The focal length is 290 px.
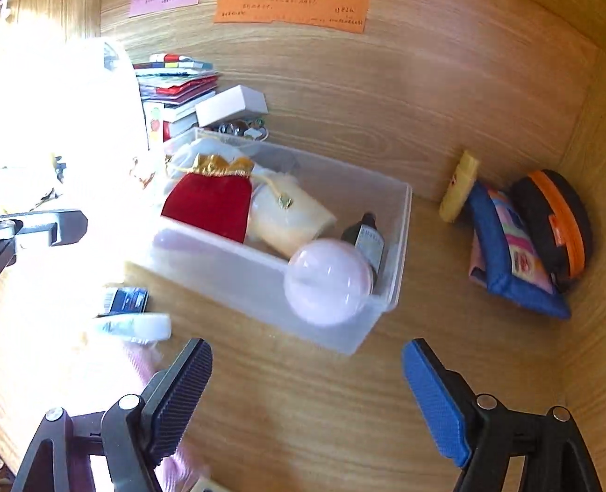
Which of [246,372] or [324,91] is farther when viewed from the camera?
[324,91]

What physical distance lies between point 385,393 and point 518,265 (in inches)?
7.01

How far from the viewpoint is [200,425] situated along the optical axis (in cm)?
14.9

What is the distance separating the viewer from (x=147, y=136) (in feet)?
1.003

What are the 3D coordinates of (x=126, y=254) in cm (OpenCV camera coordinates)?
(-16.7, 0.5, 23.7)

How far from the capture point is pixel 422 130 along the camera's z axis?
339 mm

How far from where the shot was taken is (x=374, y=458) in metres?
0.144

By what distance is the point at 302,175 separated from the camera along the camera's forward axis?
0.968ft

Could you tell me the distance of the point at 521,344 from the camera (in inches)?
8.61

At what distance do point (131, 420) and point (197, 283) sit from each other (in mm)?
165

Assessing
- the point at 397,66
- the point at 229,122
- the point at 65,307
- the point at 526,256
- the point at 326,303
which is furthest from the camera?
the point at 229,122

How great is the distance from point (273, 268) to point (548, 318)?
335 millimetres

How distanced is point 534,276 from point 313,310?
0.227 m

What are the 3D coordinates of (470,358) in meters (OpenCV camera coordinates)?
(0.146, 0.095, 0.205)

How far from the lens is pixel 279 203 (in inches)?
9.03

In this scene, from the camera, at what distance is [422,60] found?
0.923 feet

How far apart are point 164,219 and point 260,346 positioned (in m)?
0.113

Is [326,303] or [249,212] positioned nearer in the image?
[326,303]

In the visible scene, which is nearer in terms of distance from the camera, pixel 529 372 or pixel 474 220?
pixel 529 372

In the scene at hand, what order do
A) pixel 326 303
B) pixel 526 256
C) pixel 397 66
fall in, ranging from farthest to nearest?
pixel 397 66 > pixel 526 256 > pixel 326 303

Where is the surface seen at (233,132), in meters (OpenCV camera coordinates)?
(-0.088, -0.146, 0.342)

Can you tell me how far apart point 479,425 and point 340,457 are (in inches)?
4.89

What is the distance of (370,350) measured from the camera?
207 mm
